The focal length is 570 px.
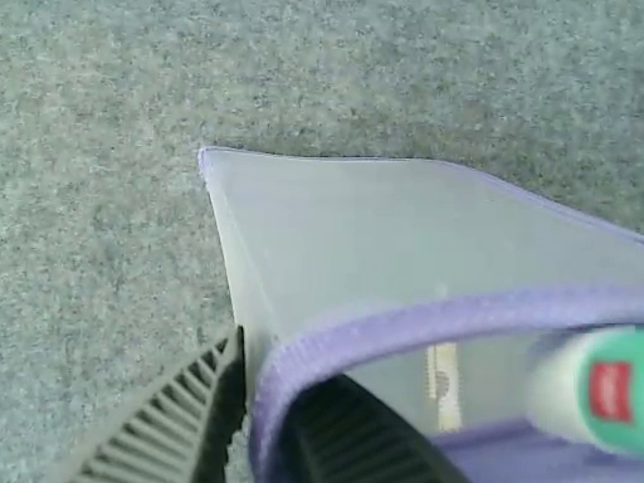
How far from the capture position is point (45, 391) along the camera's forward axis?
27.0 cm

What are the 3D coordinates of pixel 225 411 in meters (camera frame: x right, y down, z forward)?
(-0.018, 0.032, 0.106)

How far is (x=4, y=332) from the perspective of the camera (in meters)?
0.27

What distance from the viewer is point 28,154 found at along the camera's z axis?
290 mm

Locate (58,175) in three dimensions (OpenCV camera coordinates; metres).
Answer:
(-0.137, -0.034, 0.289)

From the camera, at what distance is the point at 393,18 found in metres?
0.32

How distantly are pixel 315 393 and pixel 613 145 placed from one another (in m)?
0.28

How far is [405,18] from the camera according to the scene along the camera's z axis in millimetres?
325

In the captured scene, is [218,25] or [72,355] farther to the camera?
[218,25]

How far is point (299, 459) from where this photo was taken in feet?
0.31

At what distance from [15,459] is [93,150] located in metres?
0.16

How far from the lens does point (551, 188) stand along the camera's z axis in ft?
1.03

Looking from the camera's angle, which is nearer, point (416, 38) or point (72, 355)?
point (72, 355)

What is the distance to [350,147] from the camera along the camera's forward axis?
308 millimetres

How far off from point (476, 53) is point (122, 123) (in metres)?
0.20
